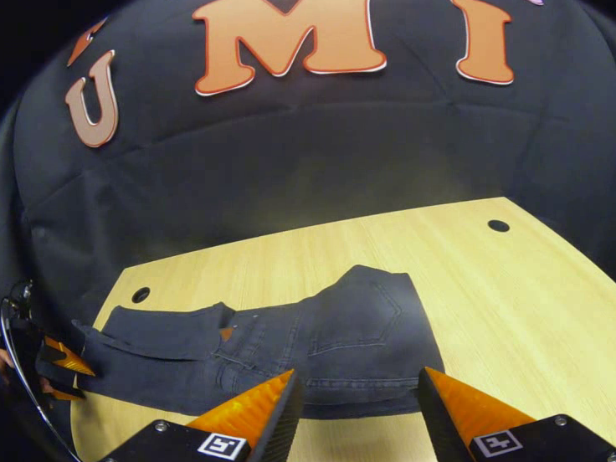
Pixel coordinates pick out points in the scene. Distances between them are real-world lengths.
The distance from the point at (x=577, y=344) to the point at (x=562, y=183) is 0.600 m.
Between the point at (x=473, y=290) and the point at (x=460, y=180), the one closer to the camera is the point at (x=473, y=290).
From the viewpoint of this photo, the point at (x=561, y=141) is 0.460 m away.
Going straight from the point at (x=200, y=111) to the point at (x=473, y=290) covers 0.630 m.
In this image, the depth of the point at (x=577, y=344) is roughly 0.207 m.
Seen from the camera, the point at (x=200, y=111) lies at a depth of 0.460 m.
